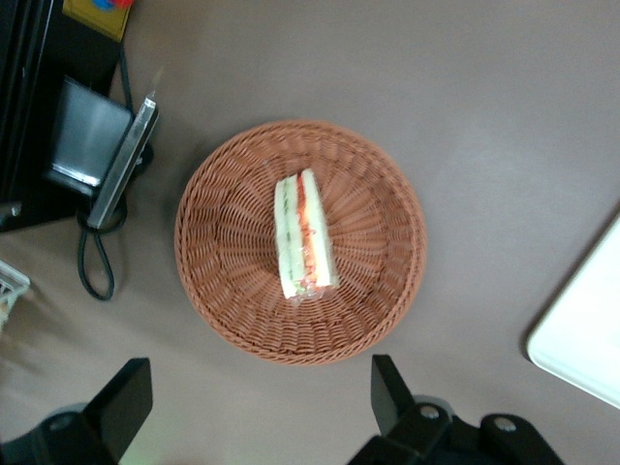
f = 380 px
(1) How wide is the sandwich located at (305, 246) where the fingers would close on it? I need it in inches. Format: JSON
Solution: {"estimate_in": 2.2}
